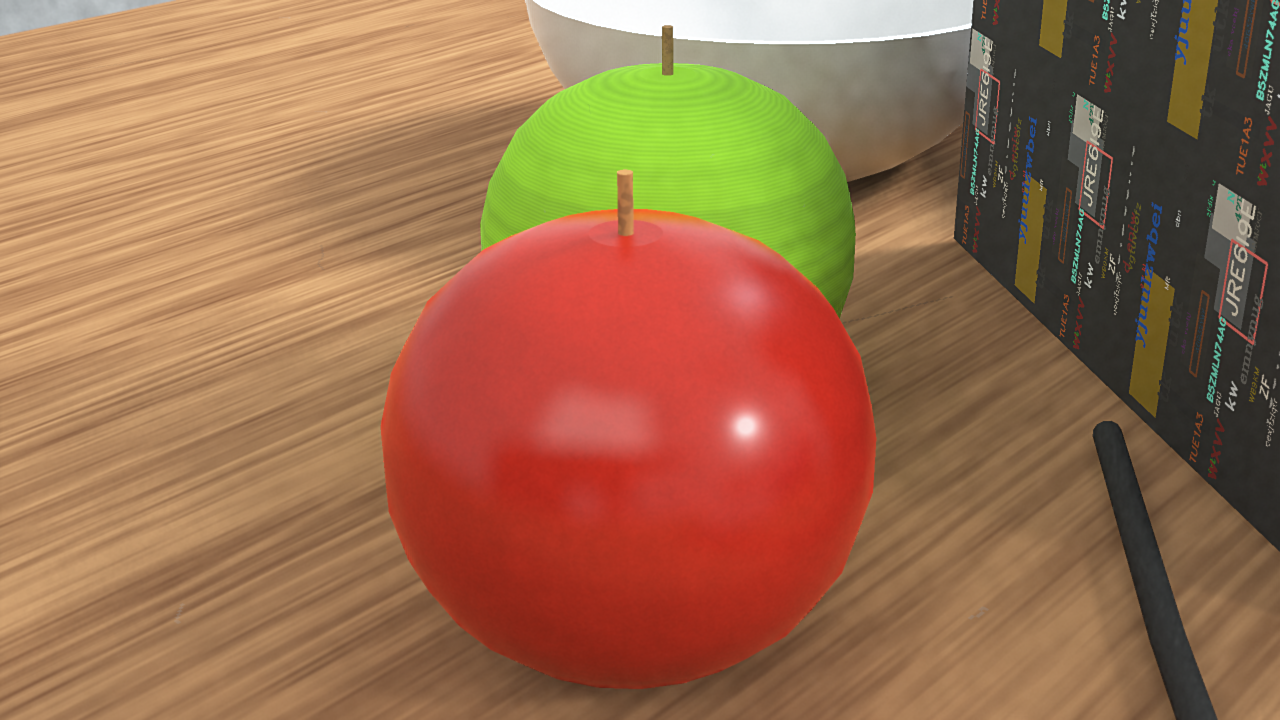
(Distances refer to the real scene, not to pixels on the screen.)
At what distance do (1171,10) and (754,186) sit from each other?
9.5cm

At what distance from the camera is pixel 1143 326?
0.351 m

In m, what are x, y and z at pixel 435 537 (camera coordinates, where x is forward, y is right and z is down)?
(0.244, -0.032, 0.027)

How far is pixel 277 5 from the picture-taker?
726 millimetres

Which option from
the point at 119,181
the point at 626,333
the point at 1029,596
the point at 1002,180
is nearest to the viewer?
the point at 626,333

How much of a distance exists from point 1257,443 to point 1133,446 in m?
0.038

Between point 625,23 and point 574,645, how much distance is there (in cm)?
35.6

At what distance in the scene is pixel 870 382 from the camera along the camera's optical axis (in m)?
0.375

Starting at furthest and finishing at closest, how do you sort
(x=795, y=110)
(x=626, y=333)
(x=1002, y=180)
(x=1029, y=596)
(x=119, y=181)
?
1. (x=119, y=181)
2. (x=1002, y=180)
3. (x=795, y=110)
4. (x=1029, y=596)
5. (x=626, y=333)

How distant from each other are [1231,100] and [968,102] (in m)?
0.132

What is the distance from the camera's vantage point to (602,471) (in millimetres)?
228

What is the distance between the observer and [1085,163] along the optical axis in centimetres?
37.1

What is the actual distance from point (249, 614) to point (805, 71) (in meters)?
0.223

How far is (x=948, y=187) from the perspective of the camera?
19.57 inches

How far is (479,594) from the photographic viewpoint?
243 millimetres

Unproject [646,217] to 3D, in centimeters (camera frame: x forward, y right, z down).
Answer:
(26.1, 0.1, -2.3)

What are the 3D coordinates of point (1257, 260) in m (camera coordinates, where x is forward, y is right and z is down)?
(0.304, 0.119, -0.019)

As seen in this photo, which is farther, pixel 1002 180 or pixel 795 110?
pixel 1002 180

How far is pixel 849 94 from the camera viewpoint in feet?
1.445

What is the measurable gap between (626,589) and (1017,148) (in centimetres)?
21.8

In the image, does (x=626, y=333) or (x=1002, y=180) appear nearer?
(x=626, y=333)

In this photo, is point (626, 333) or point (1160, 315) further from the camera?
point (1160, 315)

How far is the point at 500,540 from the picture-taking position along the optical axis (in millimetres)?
235
